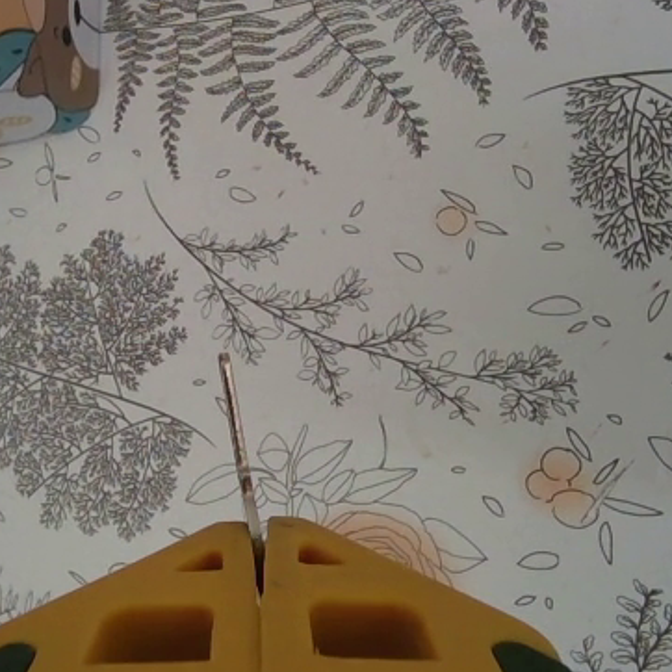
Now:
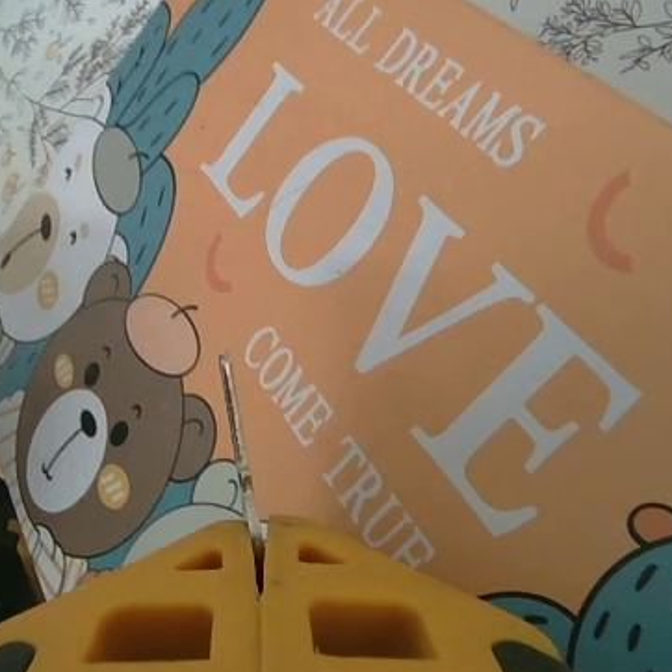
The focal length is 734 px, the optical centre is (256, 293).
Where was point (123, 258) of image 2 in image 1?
out of view
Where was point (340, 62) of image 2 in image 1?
out of view
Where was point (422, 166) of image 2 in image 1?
out of view
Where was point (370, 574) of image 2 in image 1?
on the gripper
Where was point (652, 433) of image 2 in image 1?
out of view
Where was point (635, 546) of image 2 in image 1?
out of view
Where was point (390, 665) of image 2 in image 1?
on the gripper
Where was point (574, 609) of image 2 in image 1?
out of view
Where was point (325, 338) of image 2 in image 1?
out of view
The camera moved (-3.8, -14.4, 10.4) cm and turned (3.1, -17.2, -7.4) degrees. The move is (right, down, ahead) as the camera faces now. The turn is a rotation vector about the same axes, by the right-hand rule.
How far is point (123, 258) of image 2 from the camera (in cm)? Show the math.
In image 1: out of view, so can't triangulate
Depth ≈ 15.3 cm
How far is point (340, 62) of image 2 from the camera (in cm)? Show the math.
In image 1: out of view, so can't triangulate
Depth ≈ 12.3 cm
